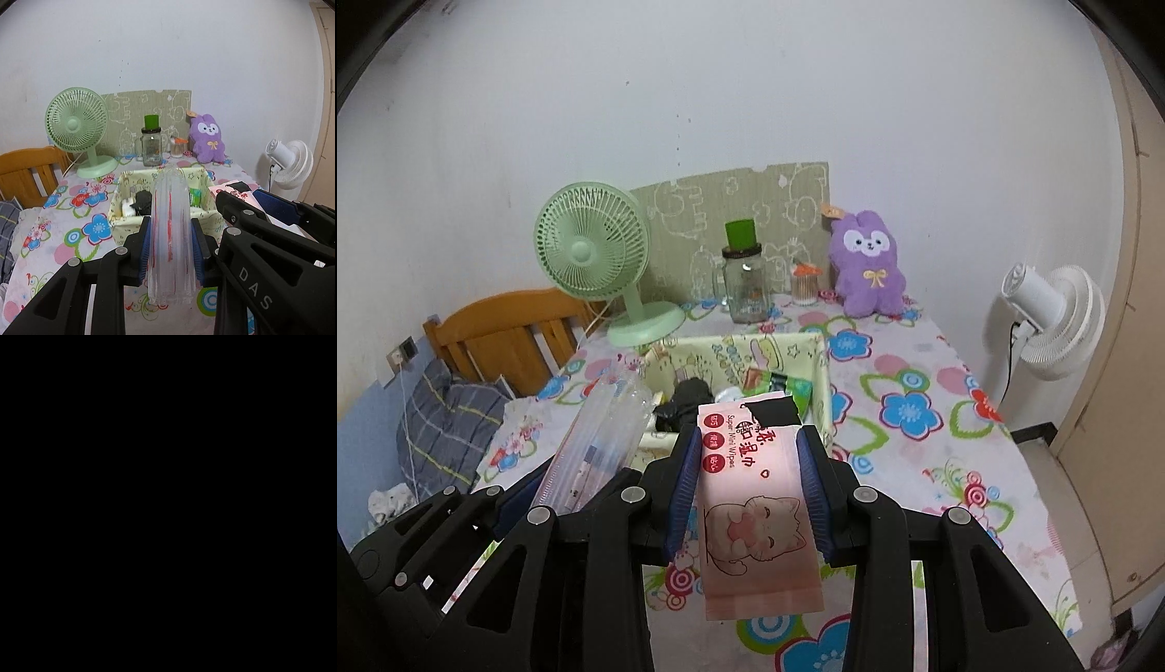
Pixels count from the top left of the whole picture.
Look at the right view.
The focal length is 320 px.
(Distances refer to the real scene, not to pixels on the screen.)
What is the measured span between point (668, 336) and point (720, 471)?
1.688 ft

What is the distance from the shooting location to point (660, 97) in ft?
1.570

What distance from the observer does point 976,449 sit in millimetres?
275

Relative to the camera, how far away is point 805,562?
0.294ft

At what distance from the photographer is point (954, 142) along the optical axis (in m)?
0.470

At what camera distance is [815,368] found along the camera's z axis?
0.333 metres

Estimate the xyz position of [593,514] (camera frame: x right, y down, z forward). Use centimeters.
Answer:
(-3.9, 4.1, 6.6)

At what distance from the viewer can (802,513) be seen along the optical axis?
101 millimetres

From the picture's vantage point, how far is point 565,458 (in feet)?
0.355

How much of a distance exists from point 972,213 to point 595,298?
2.723 ft

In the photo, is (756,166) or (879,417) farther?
(756,166)

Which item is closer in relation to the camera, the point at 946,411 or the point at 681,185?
the point at 946,411

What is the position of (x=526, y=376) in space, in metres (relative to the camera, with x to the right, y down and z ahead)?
(-0.731, 0.074, 0.869)

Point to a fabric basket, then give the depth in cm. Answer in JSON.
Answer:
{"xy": [821, 373], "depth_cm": 28.4}

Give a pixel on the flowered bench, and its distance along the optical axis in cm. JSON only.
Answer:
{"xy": [933, 444], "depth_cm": 29.8}

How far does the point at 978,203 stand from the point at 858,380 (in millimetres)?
560

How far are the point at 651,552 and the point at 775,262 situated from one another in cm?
66.3

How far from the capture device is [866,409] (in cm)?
36.5

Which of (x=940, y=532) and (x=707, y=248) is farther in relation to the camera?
(x=707, y=248)
